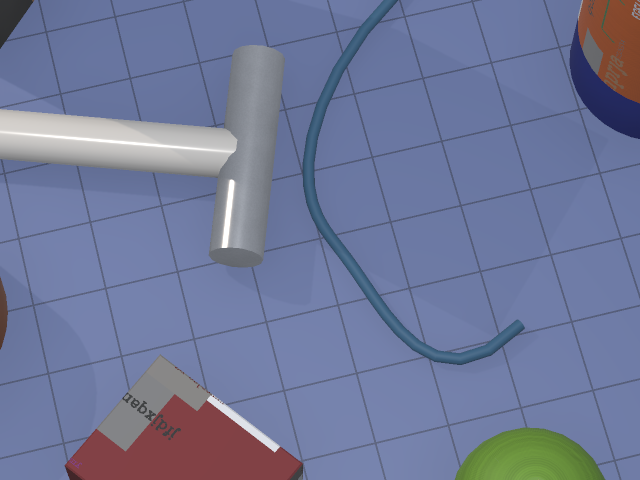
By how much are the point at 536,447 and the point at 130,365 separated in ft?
0.688

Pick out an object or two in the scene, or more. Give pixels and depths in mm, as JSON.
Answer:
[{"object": "hammer", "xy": [181, 150], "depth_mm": 1127}]

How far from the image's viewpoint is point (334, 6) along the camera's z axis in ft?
3.885

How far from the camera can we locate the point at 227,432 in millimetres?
1070

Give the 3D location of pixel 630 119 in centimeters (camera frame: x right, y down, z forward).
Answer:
(15.6, -6.0, 114.0)

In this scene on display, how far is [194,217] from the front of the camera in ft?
3.742

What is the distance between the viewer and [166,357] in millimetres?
1113

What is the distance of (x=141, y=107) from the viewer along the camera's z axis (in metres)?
1.163

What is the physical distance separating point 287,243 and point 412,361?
0.087 meters

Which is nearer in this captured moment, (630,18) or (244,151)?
(630,18)

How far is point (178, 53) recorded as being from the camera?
46.22 inches

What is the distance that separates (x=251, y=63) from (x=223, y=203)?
76mm

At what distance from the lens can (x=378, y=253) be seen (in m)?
1.134

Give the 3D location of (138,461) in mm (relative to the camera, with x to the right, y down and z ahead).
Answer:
(-85, 104, 1065)

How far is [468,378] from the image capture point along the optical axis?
111.0 cm

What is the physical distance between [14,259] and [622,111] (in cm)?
31.2
